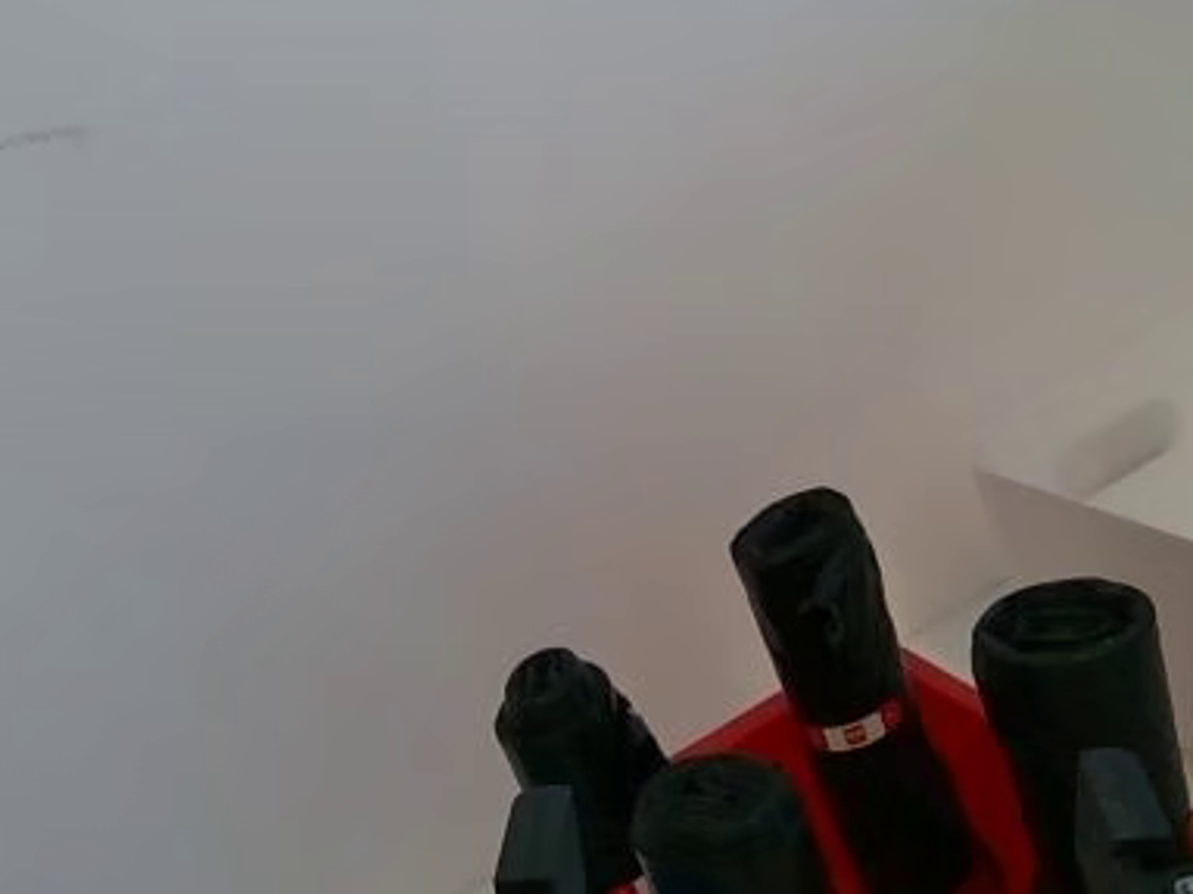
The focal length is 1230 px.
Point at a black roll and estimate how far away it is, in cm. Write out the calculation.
Location: (805, 556)
Opposite edges: (804, 722), (906, 683)
Apparent size = sqrt((906 - 804)**2 + (722 - 683)**2) = 109 px
Physical size ~ 3.7 cm
Depth = focal length * physical size / apparent size = 1230 * 3.7 / 109 = 41.8 cm
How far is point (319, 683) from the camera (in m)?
0.490
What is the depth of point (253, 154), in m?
0.450
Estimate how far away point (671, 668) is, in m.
0.570
